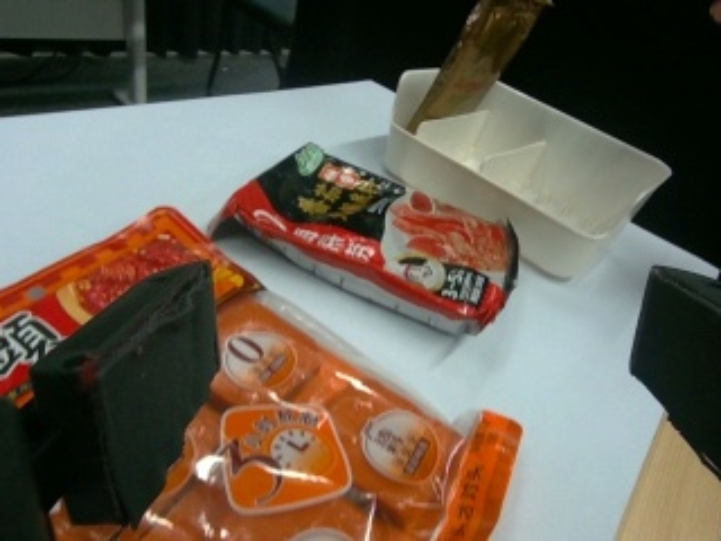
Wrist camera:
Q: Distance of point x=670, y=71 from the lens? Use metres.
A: Roughly 0.751 m.
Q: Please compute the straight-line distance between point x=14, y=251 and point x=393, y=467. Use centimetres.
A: approx 24.5 cm
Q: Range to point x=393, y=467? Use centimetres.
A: 21.1 cm or so.
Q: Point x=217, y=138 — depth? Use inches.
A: Close to 17.9 in.
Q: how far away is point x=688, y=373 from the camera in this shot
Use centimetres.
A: Roughly 7.6 cm from the viewpoint.
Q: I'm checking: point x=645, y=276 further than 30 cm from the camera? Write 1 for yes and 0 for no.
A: 1
